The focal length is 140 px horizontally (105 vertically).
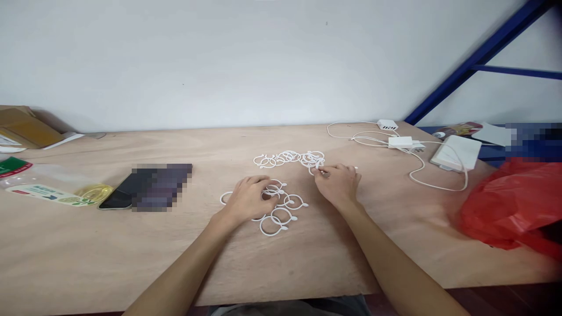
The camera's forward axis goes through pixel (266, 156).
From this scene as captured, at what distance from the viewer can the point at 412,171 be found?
1.240 feet

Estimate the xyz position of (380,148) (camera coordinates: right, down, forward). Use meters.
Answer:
(0.390, -0.038, 0.464)

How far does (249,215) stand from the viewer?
0.755 ft

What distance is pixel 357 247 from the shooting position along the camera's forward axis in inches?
9.48

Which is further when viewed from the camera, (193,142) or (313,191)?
(193,142)

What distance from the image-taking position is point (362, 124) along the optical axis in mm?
587

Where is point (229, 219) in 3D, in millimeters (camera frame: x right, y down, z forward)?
(-58, 134, 220)

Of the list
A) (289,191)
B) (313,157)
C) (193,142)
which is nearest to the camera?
(289,191)

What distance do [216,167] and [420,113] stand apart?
0.87m

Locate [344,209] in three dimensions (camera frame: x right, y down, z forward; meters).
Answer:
(0.143, 0.127, 0.246)

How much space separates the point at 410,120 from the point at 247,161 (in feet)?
2.52

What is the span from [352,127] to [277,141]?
0.34 metres

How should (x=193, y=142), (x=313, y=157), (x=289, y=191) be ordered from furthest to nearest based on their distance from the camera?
1. (x=193, y=142)
2. (x=313, y=157)
3. (x=289, y=191)

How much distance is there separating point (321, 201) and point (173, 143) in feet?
1.75

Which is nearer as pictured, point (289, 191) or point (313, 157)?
point (289, 191)

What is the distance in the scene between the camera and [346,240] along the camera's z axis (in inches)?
9.80

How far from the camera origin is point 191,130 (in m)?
0.57

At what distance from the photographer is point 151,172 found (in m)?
0.38

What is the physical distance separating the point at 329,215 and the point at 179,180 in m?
0.40

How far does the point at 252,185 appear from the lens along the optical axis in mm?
268

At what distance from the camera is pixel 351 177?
0.904 feet

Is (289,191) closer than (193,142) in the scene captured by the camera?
Yes

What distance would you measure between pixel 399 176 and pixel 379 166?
5.3 cm
